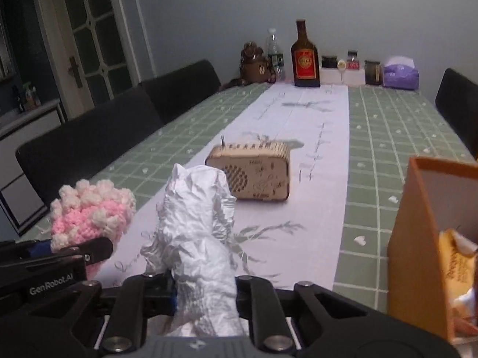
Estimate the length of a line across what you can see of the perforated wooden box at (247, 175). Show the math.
Real size ≈ 7.7 cm
Edges: (247, 143), (247, 198)
Size in pixels = 198 − 143 = 55 px
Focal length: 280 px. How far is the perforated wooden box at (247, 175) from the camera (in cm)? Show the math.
Depth = focal length × real size / size in pixels = 280 × 7.7 / 55 = 39.2 cm
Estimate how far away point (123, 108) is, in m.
0.682
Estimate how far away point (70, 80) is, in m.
1.765
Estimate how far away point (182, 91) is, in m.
0.886
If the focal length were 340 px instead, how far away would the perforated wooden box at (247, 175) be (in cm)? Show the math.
Depth = focal length × real size / size in pixels = 340 × 7.7 / 55 = 47.6 cm
